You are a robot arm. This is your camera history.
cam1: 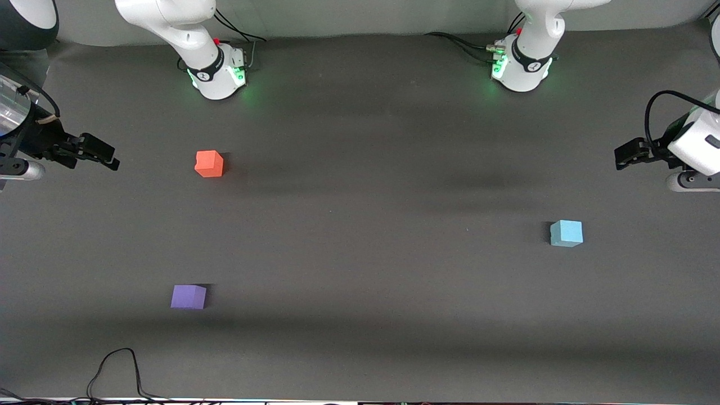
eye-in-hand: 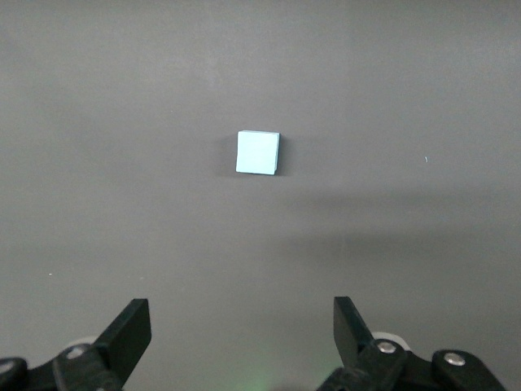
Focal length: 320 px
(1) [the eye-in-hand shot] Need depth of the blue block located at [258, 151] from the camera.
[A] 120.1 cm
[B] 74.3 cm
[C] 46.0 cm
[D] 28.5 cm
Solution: C
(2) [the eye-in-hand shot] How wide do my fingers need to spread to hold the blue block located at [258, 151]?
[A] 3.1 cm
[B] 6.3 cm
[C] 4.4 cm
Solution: B
